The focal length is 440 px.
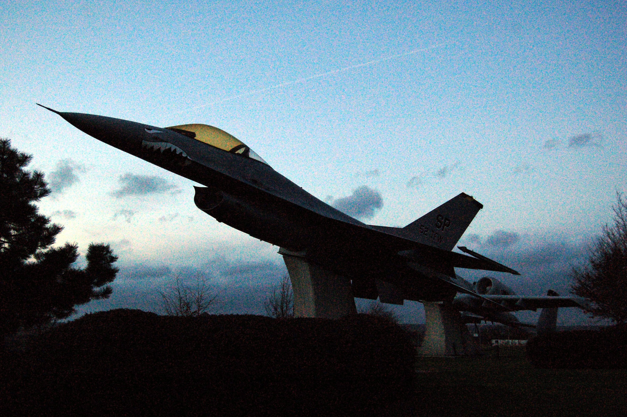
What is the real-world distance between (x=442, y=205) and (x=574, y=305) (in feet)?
63.9

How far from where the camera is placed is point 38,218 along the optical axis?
17.1m

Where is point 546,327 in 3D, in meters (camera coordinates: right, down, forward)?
(16.91, 8.61, 32.25)

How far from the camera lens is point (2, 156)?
17406 mm

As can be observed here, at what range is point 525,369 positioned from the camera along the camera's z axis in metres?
18.6

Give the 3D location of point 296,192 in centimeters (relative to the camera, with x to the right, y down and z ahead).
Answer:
(-42, -38, 1101)

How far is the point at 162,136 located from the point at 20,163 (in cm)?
1187

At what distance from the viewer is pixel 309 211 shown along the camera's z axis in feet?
34.8

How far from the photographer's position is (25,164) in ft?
58.2

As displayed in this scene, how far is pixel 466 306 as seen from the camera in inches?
1063

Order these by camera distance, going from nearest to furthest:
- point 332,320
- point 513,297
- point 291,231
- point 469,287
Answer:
point 332,320
point 291,231
point 469,287
point 513,297

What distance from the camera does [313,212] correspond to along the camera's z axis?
10633 mm

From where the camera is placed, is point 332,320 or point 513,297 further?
point 513,297

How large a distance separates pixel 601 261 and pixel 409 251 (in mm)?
24648

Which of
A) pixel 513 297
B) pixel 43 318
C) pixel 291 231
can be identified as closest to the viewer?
pixel 291 231

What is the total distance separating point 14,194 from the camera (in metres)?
16.8

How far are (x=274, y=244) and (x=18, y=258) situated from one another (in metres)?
11.6

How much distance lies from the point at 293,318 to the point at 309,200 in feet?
12.3

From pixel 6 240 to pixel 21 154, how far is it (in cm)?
351

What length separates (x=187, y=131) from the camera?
9.91 metres

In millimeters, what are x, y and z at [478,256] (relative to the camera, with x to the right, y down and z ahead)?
(4547, 1337, 12266)

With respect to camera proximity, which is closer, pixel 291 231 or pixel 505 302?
pixel 291 231

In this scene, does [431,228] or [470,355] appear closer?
[431,228]
